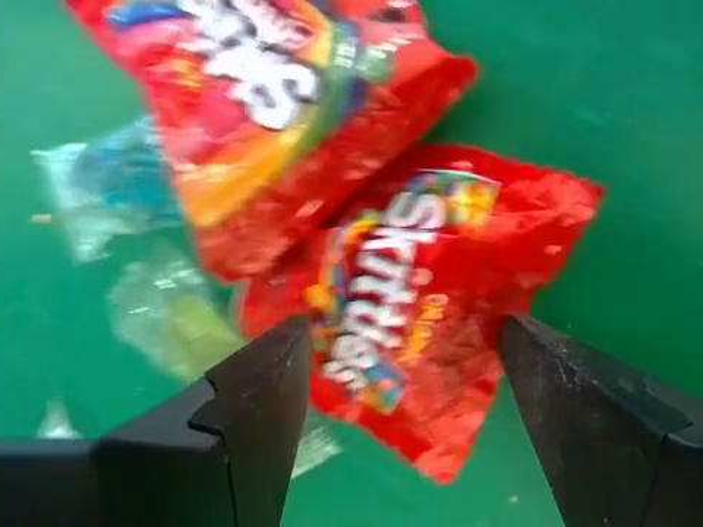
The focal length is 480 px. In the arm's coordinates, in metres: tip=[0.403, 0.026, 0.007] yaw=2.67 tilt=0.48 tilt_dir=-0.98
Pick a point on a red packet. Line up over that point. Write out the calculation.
Red packet: at (415, 299)
Where the gripper would land: (421, 340)
Gap right in the image ~ 0.000 m
Gap up in the image ~ 0.011 m
Image right, in the arm's axes = (cos(yaw), sin(yaw)) = (cos(2.67), sin(2.67)) = (-0.891, 0.454)
Image up, in the arm's axes = (-sin(yaw), cos(yaw)) = (-0.454, -0.891)
Move = gap right * image right + gap up * image up = 0.000 * (-0.891, 0.454) + 0.011 * (-0.454, -0.891) = (-0.005, -0.010) m
Goal = tip + move = (0.403, 0.026) + (-0.005, -0.010) = (0.398, 0.016) m
Distance to move = sqrt((-0.005)**2 + (-0.010)**2) = 0.011 m
Lined up before moving (within 0.02 m)? 0.011 < 0.02, so yes
